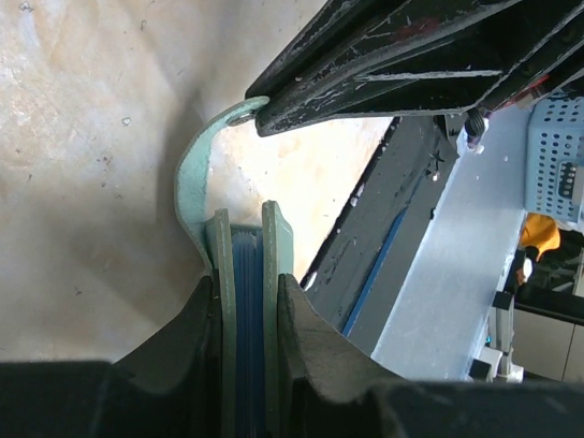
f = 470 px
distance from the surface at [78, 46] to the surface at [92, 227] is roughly 5 centimeters
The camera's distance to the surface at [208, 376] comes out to 7 centimeters.
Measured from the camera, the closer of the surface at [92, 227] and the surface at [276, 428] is the surface at [276, 428].
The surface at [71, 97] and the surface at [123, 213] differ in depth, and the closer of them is the surface at [71, 97].
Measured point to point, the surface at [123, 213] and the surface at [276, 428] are 8 centimeters apart.
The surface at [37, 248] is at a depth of 12 centimeters.
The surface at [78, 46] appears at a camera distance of 12 centimeters.
